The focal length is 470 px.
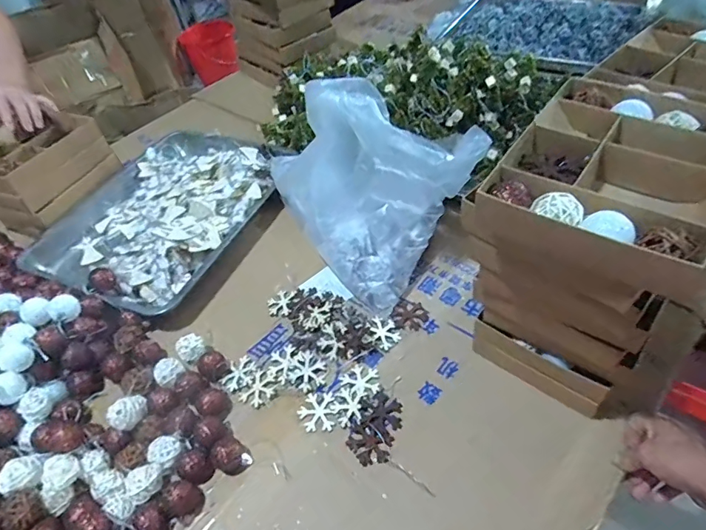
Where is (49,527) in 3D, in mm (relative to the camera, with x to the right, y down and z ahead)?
(-322, 278, 498)

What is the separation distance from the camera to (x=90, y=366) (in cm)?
64.0

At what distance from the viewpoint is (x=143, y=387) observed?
61.4 cm

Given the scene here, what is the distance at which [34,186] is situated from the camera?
0.776m

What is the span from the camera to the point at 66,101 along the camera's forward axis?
5.807 ft

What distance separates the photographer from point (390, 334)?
2.191 ft

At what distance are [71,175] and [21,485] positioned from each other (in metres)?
0.531

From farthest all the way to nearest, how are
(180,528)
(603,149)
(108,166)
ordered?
(108,166) > (180,528) > (603,149)

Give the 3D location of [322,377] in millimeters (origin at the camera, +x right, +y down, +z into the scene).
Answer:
(-41, 152, 632)

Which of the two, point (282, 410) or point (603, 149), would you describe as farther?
point (282, 410)

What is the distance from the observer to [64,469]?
1.721 feet

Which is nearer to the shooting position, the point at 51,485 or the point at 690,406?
the point at 51,485

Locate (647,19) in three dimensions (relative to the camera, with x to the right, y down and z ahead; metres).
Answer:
(0.641, -0.535, 1.022)

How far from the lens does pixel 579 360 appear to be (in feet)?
1.684

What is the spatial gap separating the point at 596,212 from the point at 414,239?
0.357m

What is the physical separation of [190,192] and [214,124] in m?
0.318

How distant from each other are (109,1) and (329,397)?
2.200 metres

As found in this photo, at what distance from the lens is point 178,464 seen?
548mm

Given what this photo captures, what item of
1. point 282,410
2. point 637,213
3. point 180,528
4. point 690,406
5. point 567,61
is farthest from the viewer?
point 690,406

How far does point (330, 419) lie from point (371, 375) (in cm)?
8.1

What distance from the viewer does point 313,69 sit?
3.500 feet

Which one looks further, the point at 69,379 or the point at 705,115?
the point at 69,379

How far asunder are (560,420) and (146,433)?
0.505 m
